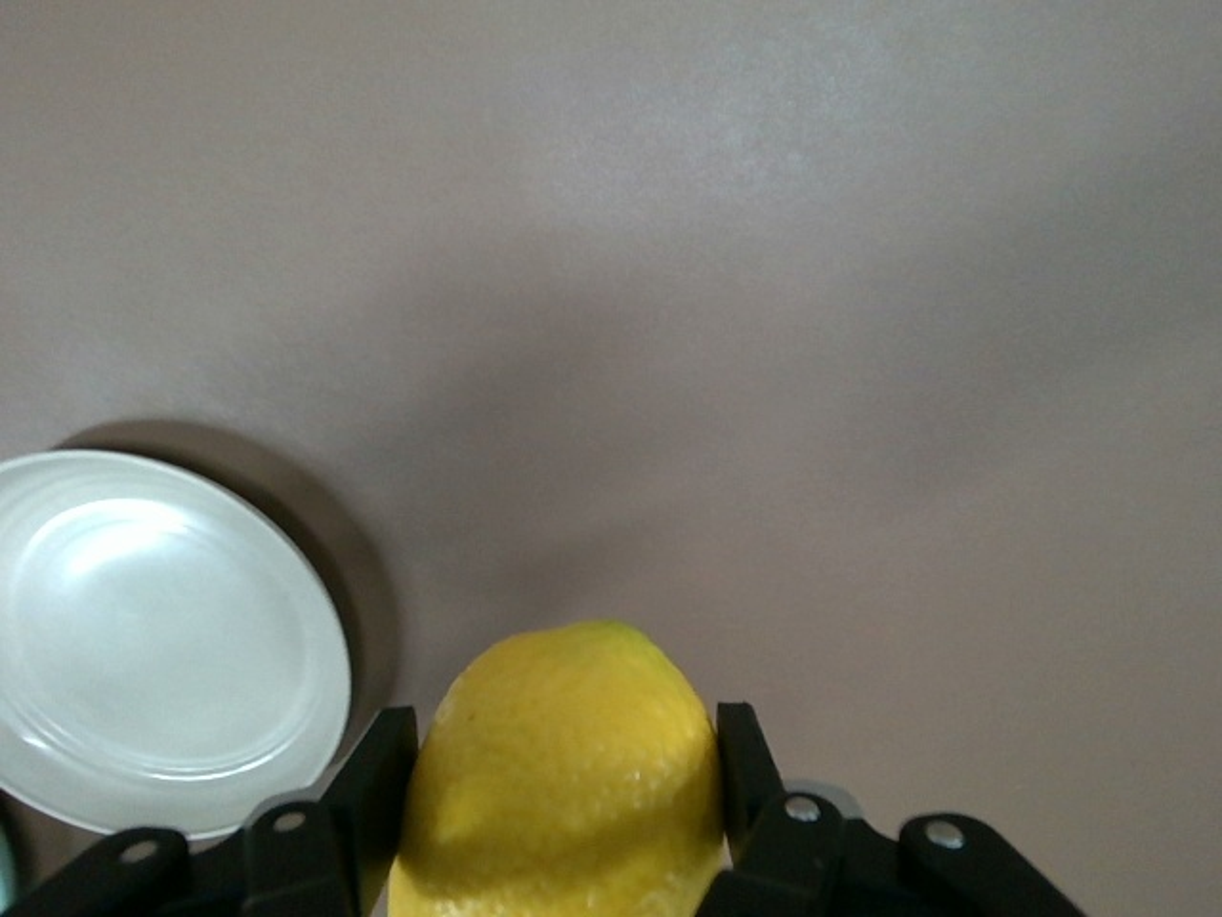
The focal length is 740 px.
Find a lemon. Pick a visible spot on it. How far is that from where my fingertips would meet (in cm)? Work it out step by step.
Where the fingertips would meet: pixel (566, 730), depth ≈ 16.4 cm
Lemon: pixel (566, 784), depth ≈ 12.1 cm
Ahead = object depth - fingertip depth = 12.1 - 16.4 = -4.3 cm
Right of the fingertips ≈ 0.3 cm
Down from the fingertips ≈ -0.7 cm
Total distance = √(ahead² + right² + down²) = √((-4.3)² + 0.3² + (-0.7)²) = 4.4 cm
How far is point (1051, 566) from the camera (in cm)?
33.3
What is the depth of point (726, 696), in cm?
35.7
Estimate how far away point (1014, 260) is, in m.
0.293
